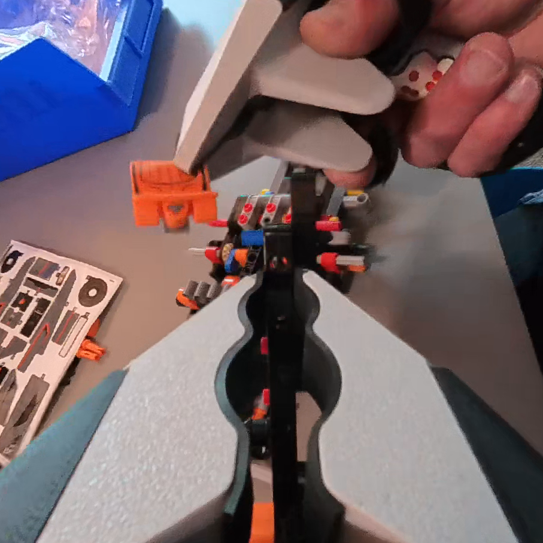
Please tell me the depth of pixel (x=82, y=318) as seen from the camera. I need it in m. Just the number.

0.346

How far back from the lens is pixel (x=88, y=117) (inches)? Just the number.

17.2

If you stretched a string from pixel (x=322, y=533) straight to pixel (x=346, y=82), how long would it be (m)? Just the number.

0.147

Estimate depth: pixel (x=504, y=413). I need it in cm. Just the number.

20.1

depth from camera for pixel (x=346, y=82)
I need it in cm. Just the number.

17.3

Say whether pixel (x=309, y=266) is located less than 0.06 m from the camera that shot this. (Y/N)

N.

